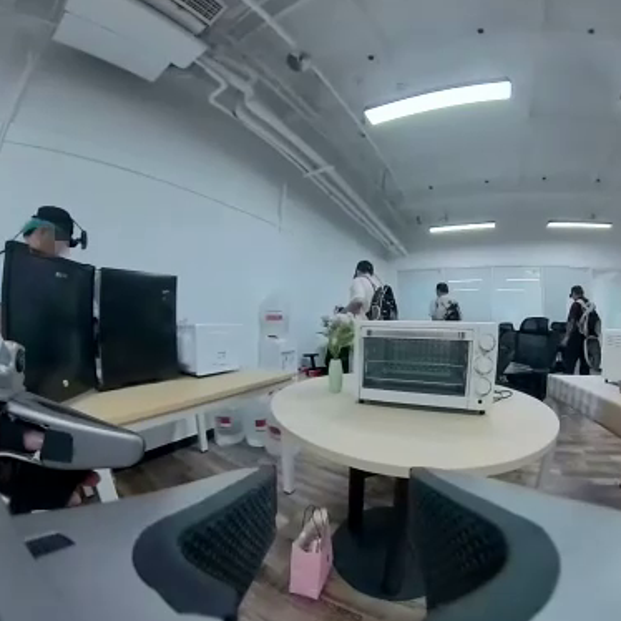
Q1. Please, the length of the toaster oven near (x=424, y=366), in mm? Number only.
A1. 442

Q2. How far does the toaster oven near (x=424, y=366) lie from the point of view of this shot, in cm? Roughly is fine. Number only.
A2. 78

